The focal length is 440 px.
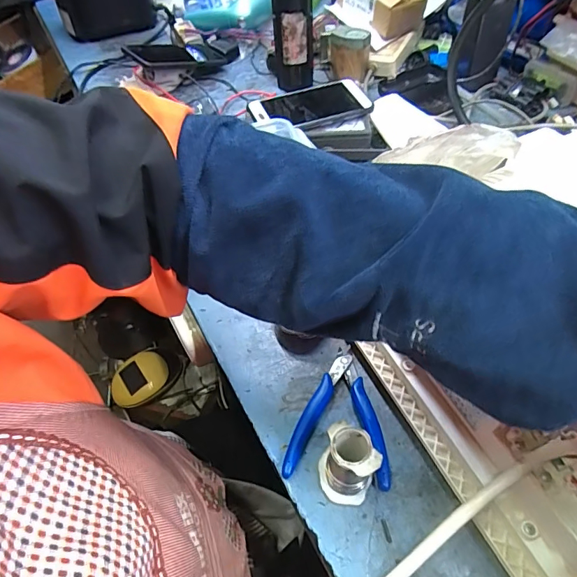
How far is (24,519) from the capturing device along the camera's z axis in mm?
184

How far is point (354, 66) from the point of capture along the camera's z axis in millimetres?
723

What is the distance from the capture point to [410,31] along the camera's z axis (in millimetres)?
741

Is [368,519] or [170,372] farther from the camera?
[170,372]

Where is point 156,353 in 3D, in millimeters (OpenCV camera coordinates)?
(-370, 181, 1236)

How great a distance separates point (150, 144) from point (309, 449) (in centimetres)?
25.6

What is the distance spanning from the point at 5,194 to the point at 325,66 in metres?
0.699

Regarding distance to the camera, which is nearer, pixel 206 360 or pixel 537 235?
pixel 537 235

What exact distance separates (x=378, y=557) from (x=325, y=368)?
15.1 cm

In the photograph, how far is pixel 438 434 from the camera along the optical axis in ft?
1.123

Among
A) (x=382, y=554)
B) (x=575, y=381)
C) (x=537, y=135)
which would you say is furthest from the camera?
(x=537, y=135)

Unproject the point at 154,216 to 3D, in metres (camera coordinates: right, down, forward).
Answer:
(-0.072, -0.038, 0.234)

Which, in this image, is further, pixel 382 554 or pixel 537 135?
pixel 537 135

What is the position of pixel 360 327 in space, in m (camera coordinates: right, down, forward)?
(0.036, 0.020, 0.224)

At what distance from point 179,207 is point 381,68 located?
62.6cm

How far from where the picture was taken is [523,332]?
17.7cm

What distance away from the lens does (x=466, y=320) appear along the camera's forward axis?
0.183 meters

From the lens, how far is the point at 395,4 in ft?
2.233

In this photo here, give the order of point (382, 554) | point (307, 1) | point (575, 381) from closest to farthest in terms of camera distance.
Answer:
point (575, 381) < point (382, 554) < point (307, 1)

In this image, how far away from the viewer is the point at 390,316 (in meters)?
0.204

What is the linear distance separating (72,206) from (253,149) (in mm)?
93

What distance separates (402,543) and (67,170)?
1.028 ft

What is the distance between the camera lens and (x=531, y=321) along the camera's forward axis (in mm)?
177
